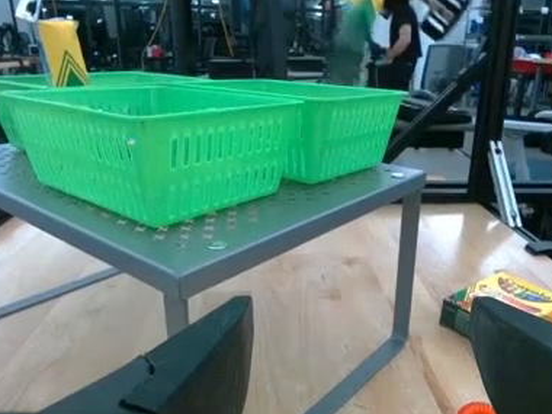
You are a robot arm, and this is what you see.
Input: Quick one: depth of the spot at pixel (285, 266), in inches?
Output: About 21.8 in
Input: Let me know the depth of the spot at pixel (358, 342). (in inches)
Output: About 15.9 in
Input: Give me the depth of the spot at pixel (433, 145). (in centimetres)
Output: About 113.3 cm
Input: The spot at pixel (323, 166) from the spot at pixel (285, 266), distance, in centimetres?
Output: About 26.7 cm
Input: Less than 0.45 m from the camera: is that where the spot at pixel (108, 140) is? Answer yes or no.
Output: Yes
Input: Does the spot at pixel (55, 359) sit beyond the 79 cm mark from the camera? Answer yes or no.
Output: No
